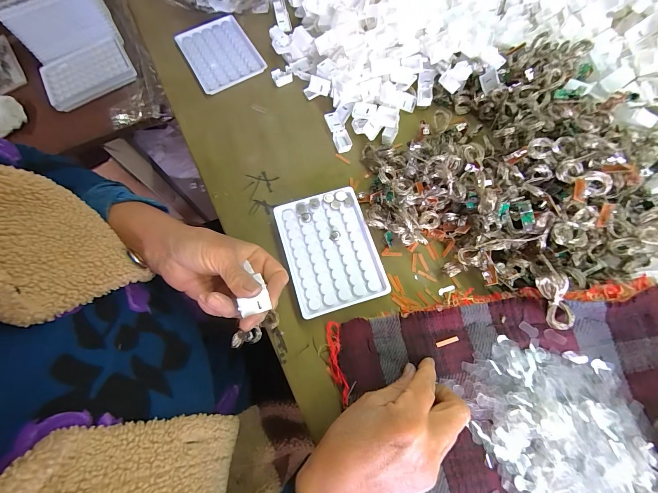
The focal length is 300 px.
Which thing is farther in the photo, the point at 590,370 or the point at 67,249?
the point at 590,370

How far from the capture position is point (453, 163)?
1.040 feet

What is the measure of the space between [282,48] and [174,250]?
318 millimetres

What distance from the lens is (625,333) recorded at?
26.3cm

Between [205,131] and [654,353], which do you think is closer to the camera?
[654,353]

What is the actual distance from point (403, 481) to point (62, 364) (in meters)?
0.252

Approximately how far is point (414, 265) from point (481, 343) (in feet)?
0.323

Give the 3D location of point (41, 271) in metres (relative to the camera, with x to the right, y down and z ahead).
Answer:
(-0.207, 0.018, 0.217)

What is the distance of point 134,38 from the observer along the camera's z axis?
19.88 inches

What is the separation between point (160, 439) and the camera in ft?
0.723

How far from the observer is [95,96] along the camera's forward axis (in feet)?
1.540

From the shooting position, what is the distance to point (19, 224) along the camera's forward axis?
0.722 ft

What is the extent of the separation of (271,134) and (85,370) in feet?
1.032

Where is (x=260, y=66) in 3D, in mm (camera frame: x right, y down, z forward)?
(-96, -251, 421)

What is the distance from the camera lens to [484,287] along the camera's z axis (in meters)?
0.329

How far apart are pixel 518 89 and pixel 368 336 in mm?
332

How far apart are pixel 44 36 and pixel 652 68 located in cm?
81.3

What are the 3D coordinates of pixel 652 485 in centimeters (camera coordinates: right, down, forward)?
(25.3, 18.8, 23.6)

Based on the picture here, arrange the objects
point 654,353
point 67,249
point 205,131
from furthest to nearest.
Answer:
1. point 205,131
2. point 654,353
3. point 67,249

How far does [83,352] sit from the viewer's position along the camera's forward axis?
22.2cm

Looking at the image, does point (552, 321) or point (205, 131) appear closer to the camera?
point (552, 321)

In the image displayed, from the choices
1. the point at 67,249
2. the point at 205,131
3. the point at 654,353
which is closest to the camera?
the point at 67,249

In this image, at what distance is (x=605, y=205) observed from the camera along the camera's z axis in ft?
0.902
